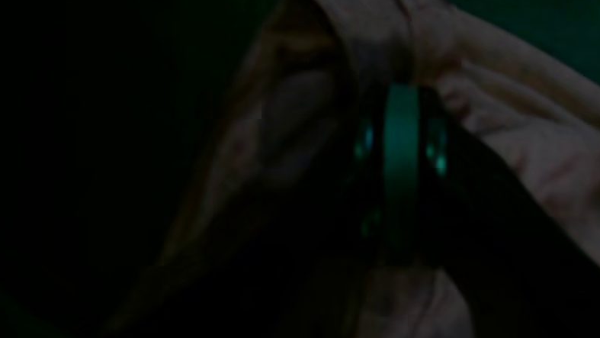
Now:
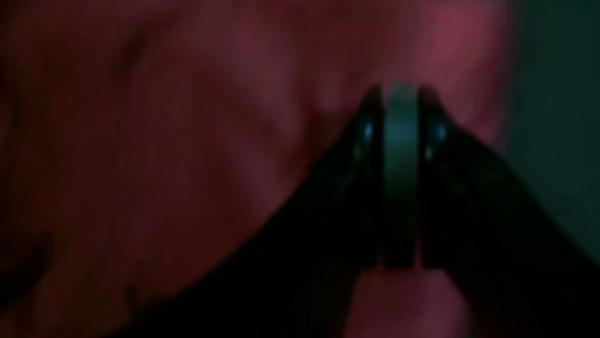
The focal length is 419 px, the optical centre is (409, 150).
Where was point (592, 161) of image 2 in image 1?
out of view
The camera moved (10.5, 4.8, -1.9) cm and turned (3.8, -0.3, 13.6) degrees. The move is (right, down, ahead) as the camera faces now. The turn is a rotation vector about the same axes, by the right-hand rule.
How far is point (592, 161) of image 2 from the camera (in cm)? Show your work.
In image 1: out of view, so can't triangulate
Depth ≈ 15.7 cm
